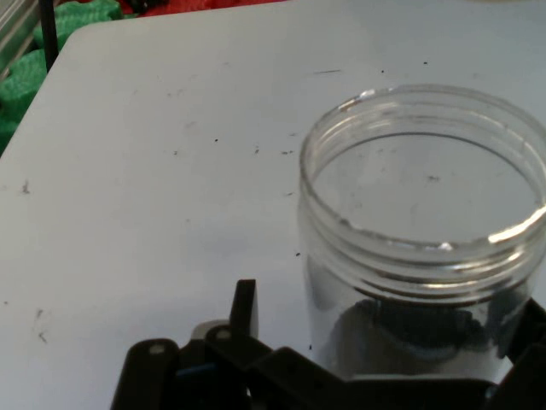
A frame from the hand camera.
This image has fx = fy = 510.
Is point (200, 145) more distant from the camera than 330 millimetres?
yes
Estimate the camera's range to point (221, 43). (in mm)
581 millimetres
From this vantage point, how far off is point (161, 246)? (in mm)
369 millimetres
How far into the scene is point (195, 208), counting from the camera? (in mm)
393 millimetres
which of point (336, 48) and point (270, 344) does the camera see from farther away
point (336, 48)
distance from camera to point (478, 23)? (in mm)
541 millimetres
